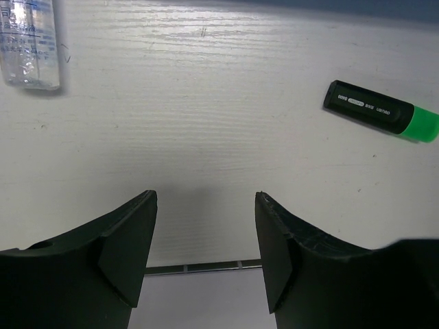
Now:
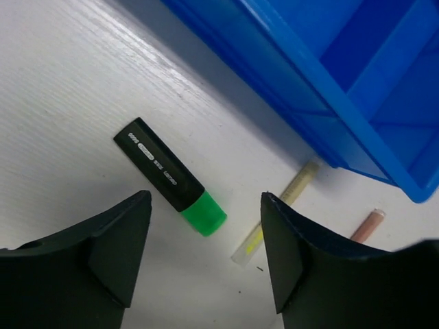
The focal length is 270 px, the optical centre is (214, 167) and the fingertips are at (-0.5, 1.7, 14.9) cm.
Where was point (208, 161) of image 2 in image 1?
[400, 81]
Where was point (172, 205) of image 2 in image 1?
[390, 131]
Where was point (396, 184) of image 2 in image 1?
out of view
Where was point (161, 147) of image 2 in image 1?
[365, 92]
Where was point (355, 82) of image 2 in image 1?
out of view
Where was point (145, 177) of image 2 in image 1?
[359, 122]
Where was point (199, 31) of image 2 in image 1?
out of view
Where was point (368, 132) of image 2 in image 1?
out of view
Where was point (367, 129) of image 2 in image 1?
out of view
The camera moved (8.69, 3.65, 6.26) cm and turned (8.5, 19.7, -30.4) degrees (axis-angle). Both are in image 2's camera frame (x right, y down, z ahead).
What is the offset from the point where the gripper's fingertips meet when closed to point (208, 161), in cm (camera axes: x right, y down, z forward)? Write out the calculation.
In image 1: (400, 81)
Lens distortion: small
Corrected for the turn = (400, 81) rotated by (-8.5, -19.7, 30.4) degrees = (292, 198)
Shift in x = 292 - 208 = 84 px
Pixels from centre = 292 - 214 = 78 px
Depth = (focal length * move right - pixels from centre * move ahead) / shift = (270 * 8.69 - 78 * 6.26) / 84 = (2346.3 - 488.28) / 84 = 1858.02 / 84 = 22.1 cm
Right of the camera = (x - centre x) * depth / focal length = (208 - 214) * 22.1 / 270 = -0.5 cm
Down from the camera = (y - centre y) * depth / focal length = (161 - 167) * 22.1 / 270 = -0.5 cm
Offset = (right, down, depth) - fingertips = (-0.5, -0.5, 22.1) - (-0.5, 1.7, 14.9) = (0.0, -2.2, 7.2) cm
Would closing now pinch that exact spot? no
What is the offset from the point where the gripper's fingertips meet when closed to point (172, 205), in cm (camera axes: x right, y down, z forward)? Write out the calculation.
In image 1: (390, 131)
Lens distortion: small
Corrected for the turn = (390, 131) rotated by (-8.5, -19.7, 30.4) degrees = (268, 232)
Shift in x = 268 - 172 = 96 px
Pixels from centre = 268 - 214 = 54 px
Depth = (focal length * move right - pixels from centre * move ahead) / shift = (270 * 8.69 - 54 * 6.26) / 96 = (2346.3 - 338.04) / 96 = 2008.26 / 96 = 20.9 cm
Right of the camera = (x - centre x) * depth / focal length = (172 - 214) * 20.9 / 270 = -3.3 cm
Down from the camera = (y - centre y) * depth / focal length = (205 - 167) * 20.9 / 270 = 2.9 cm
Offset = (right, down, depth) - fingertips = (-3.3, 2.9, 20.9) - (-0.5, 1.7, 14.9) = (-2.8, 1.2, 6.0) cm
Would closing now pinch that exact spot? no
